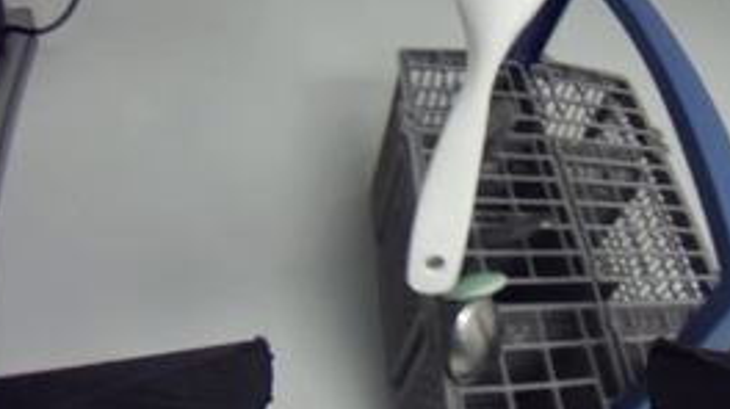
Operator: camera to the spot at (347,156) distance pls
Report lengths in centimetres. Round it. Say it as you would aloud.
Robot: forty-five centimetres
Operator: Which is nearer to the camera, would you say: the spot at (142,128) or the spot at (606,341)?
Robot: the spot at (606,341)
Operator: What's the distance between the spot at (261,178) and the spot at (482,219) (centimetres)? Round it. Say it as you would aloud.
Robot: nineteen centimetres
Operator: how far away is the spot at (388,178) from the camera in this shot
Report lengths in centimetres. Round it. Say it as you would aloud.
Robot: thirty-eight centimetres
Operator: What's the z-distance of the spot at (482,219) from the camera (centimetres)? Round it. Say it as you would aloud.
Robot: twenty-eight centimetres
